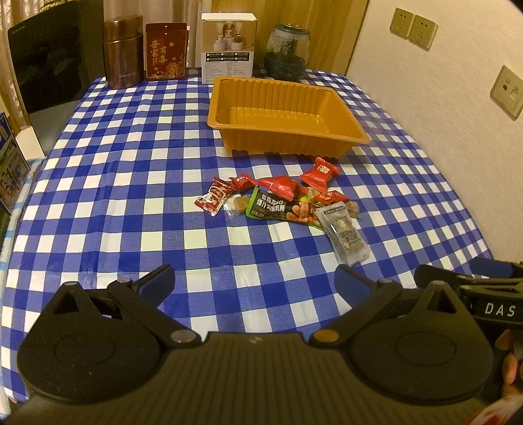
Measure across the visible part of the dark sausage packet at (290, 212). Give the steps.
Physical size ≈ 9.9 cm
Opposite edges: (249, 201), (319, 221)
Apparent size = √((319 − 249)² + (221 − 201)²) = 73 px
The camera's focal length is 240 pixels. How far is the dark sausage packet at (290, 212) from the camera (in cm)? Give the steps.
Depth = focal length × physical size ÷ apparent size = 240 × 9.9 ÷ 73 = 32.5 cm
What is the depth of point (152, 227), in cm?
29.7
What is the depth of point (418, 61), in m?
0.46
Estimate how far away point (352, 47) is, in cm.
69.5
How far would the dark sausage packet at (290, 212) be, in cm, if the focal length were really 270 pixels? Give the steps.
Depth = focal length × physical size ÷ apparent size = 270 × 9.9 ÷ 73 = 36.6 cm
